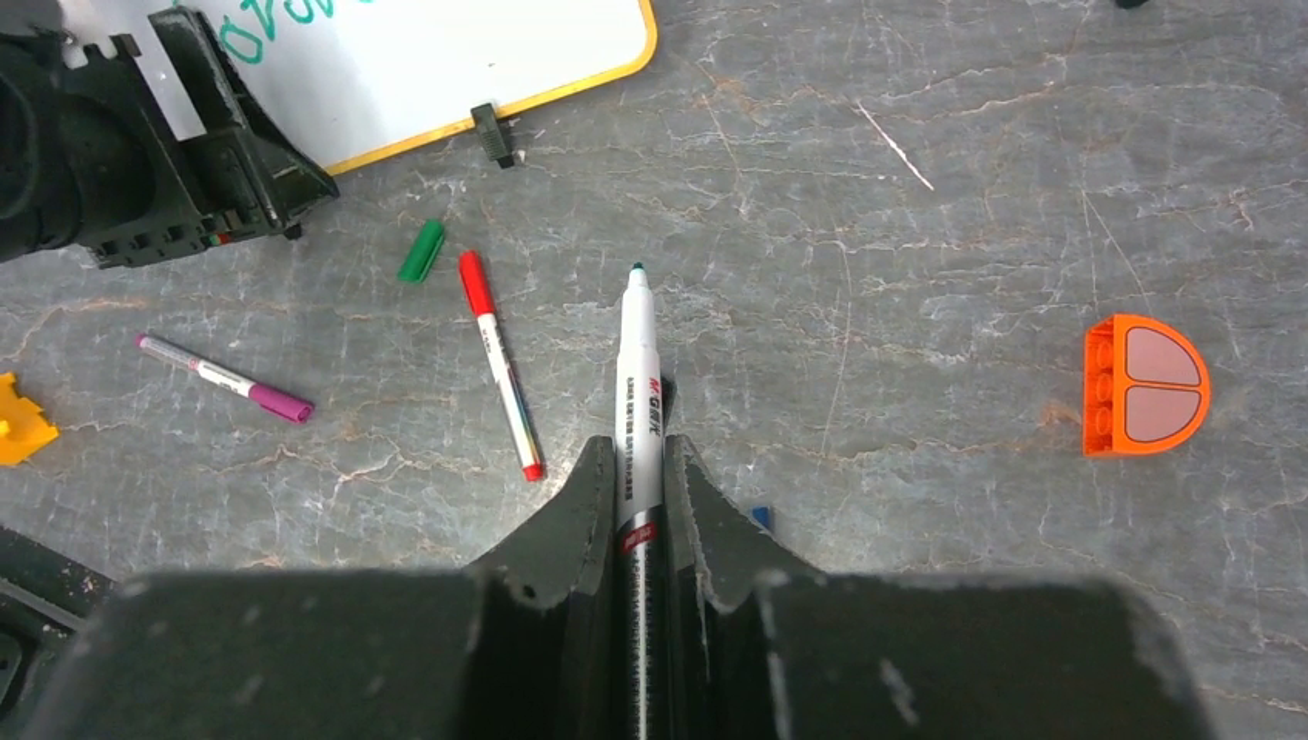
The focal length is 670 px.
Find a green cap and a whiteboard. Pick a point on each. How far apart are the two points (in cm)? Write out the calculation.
Green cap: pixel (415, 269), depth ≈ 40.4 cm
Whiteboard: pixel (369, 73), depth ≈ 38.1 cm
Offset in the image plane ≈ 11.2 cm
Depth offset = 40.4 - 38.1 = 2.3 cm
Total distance = √(offset in the image plane² + depth offset²) = √(11.2² + 2.3²) = 11.4 cm
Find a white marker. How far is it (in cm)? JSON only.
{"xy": [637, 432], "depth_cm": 13.9}
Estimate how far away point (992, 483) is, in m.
0.33
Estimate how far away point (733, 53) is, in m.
0.40
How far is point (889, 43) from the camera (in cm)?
38.2
